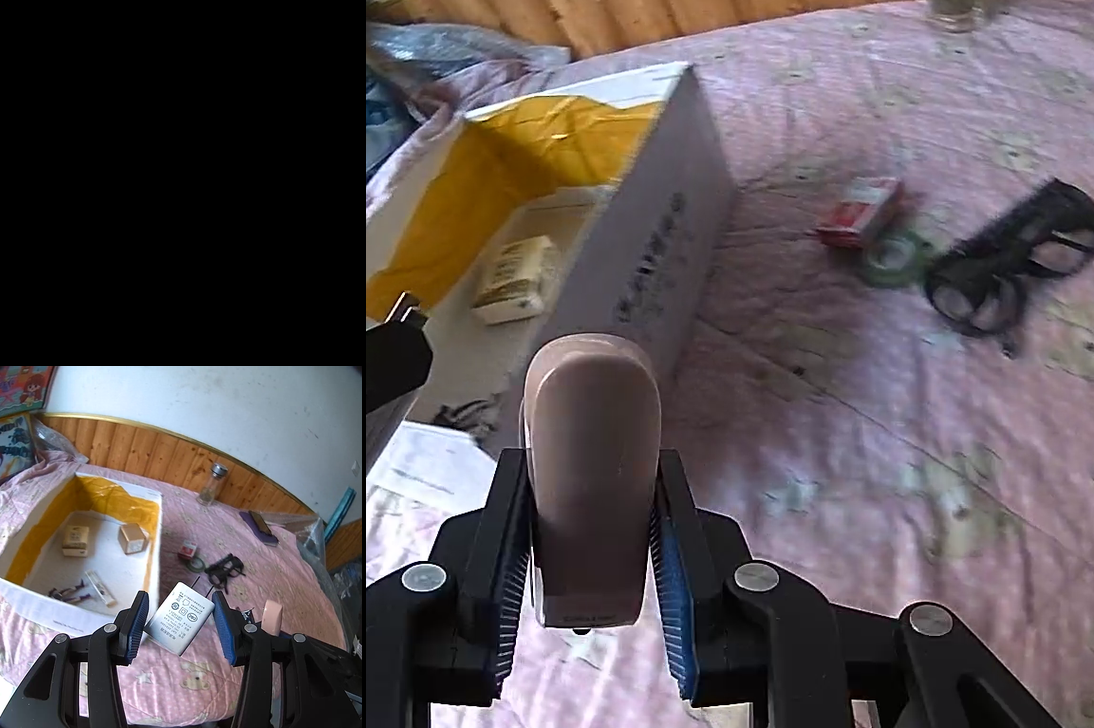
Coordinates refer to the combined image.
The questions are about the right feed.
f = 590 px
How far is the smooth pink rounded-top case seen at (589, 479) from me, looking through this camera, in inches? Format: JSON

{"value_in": 3.9}

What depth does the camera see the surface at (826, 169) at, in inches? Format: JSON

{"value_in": 17.6}

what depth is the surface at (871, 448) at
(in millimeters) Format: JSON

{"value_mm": 297}

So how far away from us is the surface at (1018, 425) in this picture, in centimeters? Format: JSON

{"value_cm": 27.9}

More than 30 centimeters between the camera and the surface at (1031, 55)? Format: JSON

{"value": true}

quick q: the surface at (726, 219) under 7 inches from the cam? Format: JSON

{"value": false}

